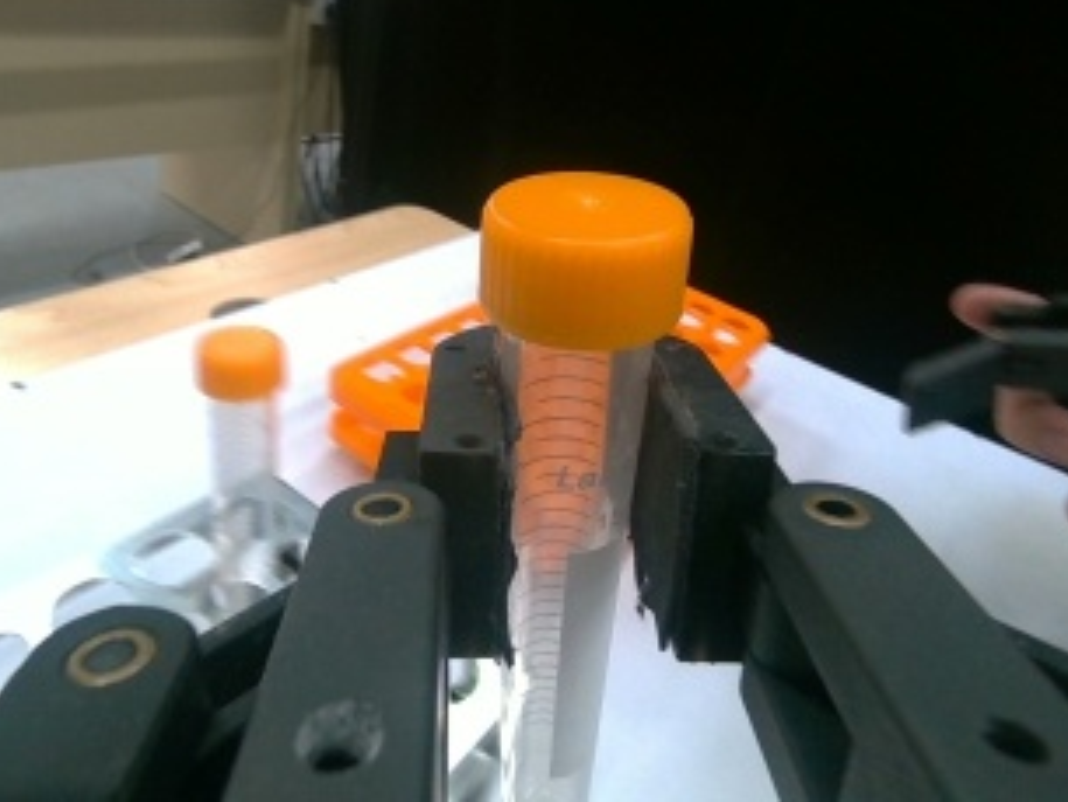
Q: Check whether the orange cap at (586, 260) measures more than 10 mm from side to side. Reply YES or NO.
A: YES
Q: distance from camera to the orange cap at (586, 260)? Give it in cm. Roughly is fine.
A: roughly 8 cm
